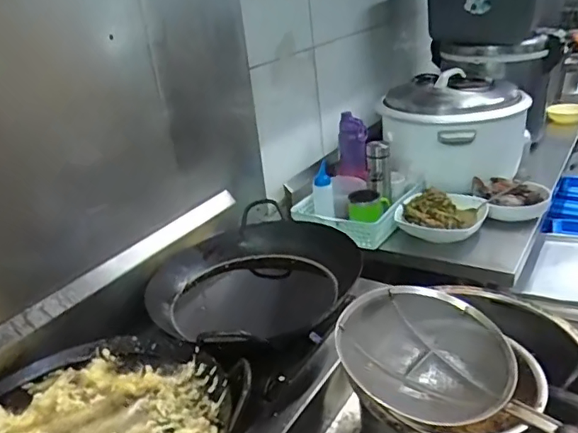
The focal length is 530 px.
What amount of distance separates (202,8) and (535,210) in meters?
0.97

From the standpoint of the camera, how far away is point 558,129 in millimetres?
2232

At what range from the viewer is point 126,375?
81.3 cm

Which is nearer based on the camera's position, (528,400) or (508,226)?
(528,400)

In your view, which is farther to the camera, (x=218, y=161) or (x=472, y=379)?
(x=218, y=161)

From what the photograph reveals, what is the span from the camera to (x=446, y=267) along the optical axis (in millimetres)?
1295

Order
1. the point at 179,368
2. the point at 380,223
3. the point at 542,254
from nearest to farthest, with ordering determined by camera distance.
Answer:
the point at 179,368
the point at 380,223
the point at 542,254

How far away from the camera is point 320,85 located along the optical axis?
5.356 ft

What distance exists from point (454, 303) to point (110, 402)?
0.55 meters

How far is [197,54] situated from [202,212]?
35.1cm

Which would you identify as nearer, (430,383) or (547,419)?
(547,419)

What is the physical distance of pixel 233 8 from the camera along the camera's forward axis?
122.7 centimetres

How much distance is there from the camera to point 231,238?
44.72 inches

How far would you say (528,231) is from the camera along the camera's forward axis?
4.476 ft

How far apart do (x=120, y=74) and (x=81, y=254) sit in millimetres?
361

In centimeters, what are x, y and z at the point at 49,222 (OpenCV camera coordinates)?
(-44.2, 1.1, 98.8)

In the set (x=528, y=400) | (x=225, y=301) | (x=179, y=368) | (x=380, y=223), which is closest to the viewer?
(x=528, y=400)

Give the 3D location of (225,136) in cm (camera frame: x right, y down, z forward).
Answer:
(-15.1, -19.0, 127.0)

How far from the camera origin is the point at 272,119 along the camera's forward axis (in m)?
1.65

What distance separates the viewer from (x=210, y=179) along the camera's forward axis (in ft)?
4.06

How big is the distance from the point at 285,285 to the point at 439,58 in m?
1.10

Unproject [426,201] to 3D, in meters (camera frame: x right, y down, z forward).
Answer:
(0.361, -0.038, 1.400)

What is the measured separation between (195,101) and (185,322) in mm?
493
